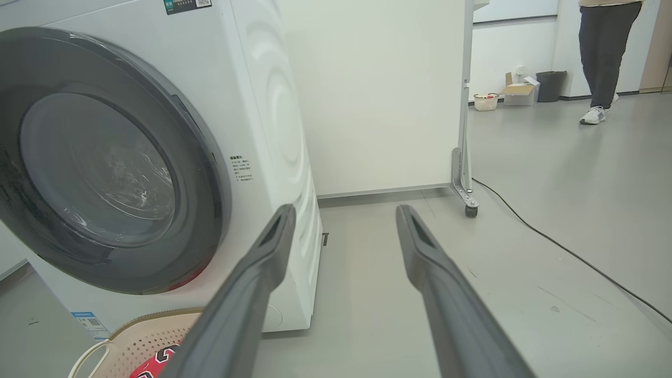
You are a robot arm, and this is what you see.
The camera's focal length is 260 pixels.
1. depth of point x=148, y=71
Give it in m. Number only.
0.349
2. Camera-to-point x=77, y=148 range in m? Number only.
0.435
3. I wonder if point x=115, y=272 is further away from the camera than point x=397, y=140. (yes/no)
No
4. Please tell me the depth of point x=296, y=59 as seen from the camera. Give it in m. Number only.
0.906
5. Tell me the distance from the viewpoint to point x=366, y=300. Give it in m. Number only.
0.681
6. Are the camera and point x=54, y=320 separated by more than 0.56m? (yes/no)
Yes
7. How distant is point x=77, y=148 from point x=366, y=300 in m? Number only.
0.691
